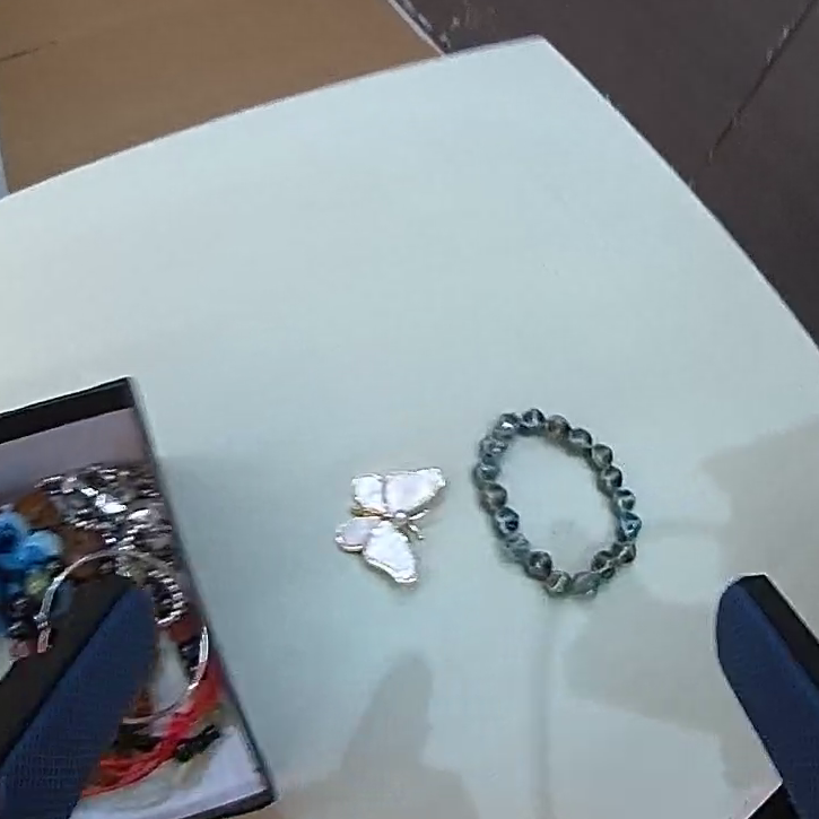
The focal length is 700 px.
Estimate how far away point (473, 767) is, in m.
0.199
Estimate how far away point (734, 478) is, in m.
0.265
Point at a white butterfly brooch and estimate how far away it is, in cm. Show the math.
Pixel: (384, 505)
Endpoints: (373, 567), (402, 472)
Apparent span = sqrt((402 - 373)**2 + (567 - 472)**2) = 99 px
Physical span ~ 3.4 cm
Distance from the camera = focal length * physical span / apparent span = 700 * 3.4 / 99 = 24.0 cm
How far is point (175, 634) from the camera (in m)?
0.189
